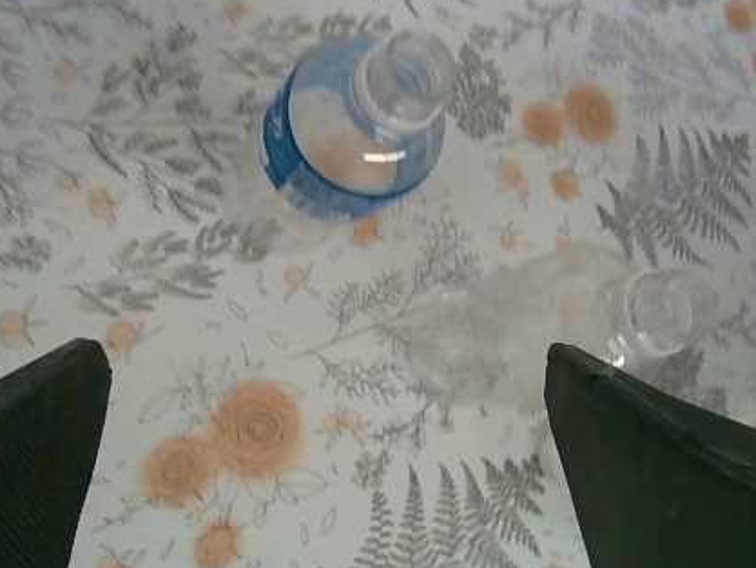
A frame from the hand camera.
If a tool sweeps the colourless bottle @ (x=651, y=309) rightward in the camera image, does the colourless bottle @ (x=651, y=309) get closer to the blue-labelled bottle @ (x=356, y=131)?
no
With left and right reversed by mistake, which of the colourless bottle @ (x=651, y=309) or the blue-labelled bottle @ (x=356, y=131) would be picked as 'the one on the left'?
the colourless bottle
